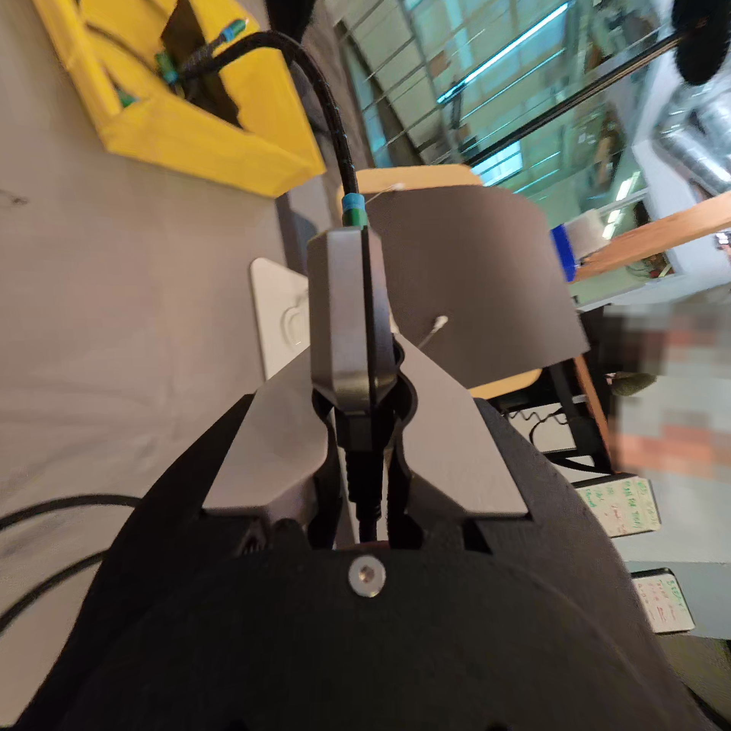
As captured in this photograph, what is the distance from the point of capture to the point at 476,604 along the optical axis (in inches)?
1.83

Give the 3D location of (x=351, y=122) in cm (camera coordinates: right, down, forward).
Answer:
(-15.1, -271.4, 342.4)

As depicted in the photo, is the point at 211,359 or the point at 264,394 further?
the point at 211,359

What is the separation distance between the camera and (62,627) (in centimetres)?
20.6

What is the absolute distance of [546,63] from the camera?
15.584ft

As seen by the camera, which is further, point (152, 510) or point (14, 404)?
point (14, 404)

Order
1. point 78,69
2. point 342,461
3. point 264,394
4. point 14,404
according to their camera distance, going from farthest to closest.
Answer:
point 342,461 > point 78,69 > point 14,404 > point 264,394

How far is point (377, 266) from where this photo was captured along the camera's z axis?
0.246 ft

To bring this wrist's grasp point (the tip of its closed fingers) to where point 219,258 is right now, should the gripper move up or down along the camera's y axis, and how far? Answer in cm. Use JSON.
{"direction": "up", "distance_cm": 12.7}

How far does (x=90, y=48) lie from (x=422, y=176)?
37.1 cm

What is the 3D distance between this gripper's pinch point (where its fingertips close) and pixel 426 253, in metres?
0.306

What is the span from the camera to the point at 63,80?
0.305 metres

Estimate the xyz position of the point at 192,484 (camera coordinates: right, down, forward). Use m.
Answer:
(-0.038, 0.026, 0.068)

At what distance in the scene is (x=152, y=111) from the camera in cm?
28.9

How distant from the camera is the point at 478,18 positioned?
430.2cm

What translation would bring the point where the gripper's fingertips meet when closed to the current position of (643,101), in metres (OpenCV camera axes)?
(2.440, -2.305, 2.543)

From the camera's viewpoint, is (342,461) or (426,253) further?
(342,461)

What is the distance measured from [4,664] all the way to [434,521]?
0.296 metres

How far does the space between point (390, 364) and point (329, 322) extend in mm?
18

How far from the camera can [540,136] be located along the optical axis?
4.601 meters

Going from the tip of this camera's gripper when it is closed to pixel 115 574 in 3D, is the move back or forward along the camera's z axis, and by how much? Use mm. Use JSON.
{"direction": "back", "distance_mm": 99}

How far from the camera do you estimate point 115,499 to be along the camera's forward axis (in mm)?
247

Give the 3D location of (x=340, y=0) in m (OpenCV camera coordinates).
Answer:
(-0.306, -4.473, 3.763)

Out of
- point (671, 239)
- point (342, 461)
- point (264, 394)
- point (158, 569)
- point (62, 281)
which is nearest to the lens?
point (158, 569)

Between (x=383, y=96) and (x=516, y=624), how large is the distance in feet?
19.342

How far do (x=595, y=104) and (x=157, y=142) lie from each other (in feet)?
17.090

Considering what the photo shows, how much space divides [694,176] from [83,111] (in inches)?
162.03
